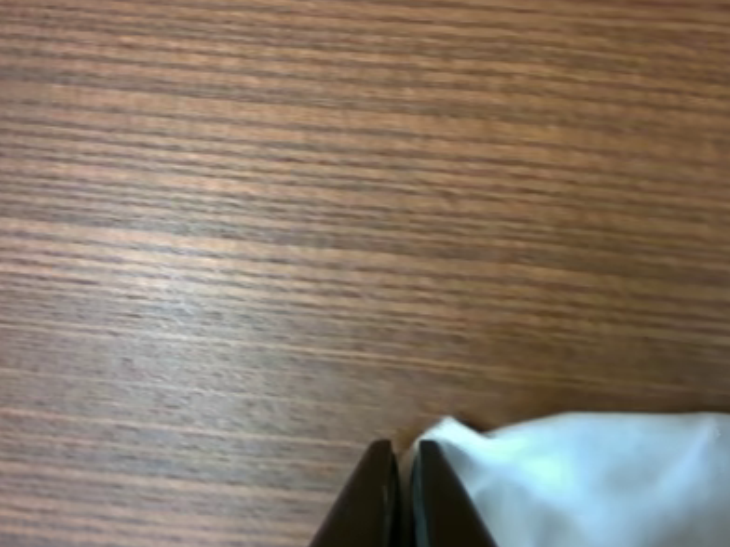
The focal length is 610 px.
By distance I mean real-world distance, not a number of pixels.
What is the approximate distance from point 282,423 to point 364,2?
0.276 ft

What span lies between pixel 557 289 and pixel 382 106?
4.9cm

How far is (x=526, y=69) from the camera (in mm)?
116

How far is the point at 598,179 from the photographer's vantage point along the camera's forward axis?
0.112m

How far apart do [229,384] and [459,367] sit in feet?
0.138

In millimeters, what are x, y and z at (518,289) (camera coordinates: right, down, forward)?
(29, 3, 110)

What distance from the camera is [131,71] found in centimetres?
12.5

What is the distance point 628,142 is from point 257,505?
3.78 inches

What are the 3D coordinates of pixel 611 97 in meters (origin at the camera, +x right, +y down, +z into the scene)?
(0.048, -0.034, 0.114)

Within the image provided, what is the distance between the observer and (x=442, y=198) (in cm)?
11.4

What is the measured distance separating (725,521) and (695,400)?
0.021 meters

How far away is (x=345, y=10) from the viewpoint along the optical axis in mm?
122

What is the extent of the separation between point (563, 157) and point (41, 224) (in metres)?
0.102

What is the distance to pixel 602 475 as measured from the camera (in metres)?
0.103

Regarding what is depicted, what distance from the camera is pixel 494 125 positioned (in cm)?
11.5

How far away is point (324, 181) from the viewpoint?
4.61 inches

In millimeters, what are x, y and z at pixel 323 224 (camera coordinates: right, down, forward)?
(-8, -9, 116)

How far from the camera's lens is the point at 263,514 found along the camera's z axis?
0.358 ft
